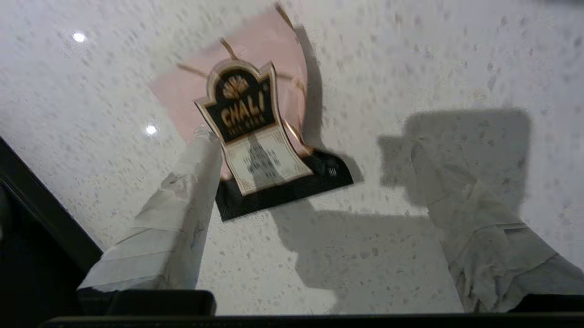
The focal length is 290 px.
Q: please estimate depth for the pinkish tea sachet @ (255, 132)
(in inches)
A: 5.7 inches.
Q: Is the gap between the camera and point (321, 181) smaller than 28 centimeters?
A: Yes.
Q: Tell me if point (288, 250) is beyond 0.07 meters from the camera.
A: Yes.
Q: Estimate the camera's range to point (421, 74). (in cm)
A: 12.3 centimeters.
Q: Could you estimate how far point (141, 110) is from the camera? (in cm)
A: 17.1 centimeters.
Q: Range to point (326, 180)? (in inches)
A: 5.4 inches.
